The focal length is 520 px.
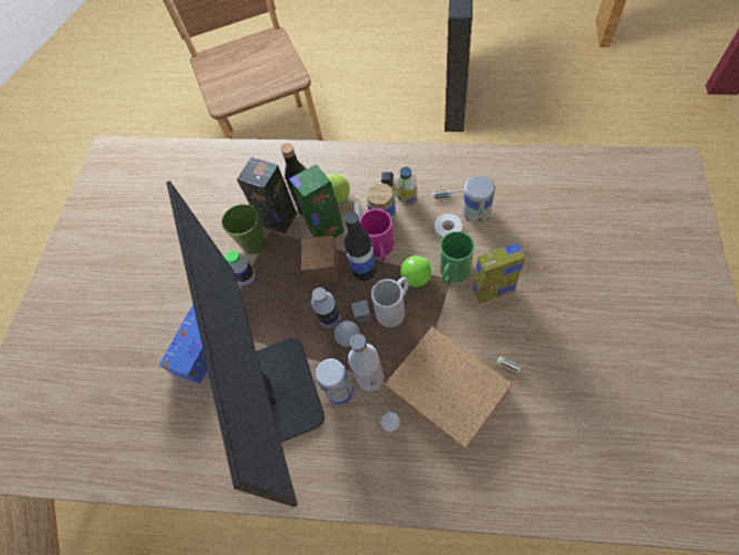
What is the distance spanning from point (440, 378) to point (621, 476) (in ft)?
1.340

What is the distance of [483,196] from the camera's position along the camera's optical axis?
122.5 centimetres

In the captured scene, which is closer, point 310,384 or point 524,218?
point 310,384

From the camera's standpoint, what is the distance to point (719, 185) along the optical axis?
7.417 feet

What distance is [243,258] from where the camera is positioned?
125.1 cm

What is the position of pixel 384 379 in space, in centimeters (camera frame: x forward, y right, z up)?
(115.5, 3.4, -22.7)

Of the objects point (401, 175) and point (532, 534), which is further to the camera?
point (401, 175)

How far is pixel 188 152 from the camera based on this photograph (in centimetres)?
153.4

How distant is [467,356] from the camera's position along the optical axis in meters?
1.118

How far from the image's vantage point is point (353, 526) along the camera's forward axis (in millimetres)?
1785

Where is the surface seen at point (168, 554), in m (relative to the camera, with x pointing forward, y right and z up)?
(1.813, -0.685, -0.947)

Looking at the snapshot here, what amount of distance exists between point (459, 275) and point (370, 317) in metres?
0.233

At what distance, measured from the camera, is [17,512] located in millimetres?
1483

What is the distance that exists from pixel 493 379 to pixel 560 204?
1.720 feet

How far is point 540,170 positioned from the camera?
1.378 meters

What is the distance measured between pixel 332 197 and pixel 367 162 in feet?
0.939

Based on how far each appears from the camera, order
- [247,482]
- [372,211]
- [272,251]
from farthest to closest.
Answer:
[272,251] > [372,211] > [247,482]

